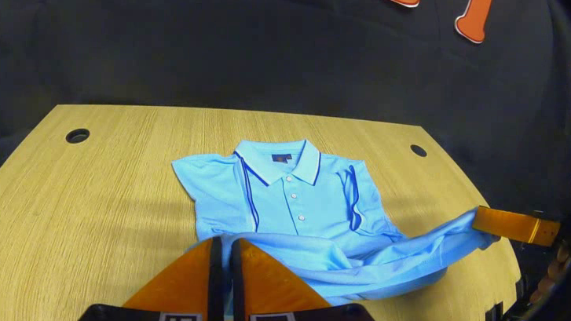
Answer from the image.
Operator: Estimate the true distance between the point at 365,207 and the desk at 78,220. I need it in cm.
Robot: As the crow flies, the point at 365,207 to the desk at 78,220 is 46.7 centimetres.
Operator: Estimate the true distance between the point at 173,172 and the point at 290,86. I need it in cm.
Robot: As the crow flies, the point at 173,172 to the point at 290,86 is 35.9 centimetres.
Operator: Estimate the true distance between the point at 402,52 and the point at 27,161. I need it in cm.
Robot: As the crow flies, the point at 402,52 to the point at 27,161 is 91.1 centimetres.
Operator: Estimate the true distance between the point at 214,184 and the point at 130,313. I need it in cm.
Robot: As the crow flies, the point at 214,184 to the point at 130,313 is 34.5 centimetres.
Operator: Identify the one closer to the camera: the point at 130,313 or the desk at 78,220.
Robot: Of the point at 130,313 and the desk at 78,220, the shallower in depth is the point at 130,313.
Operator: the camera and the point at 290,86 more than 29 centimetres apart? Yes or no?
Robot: Yes
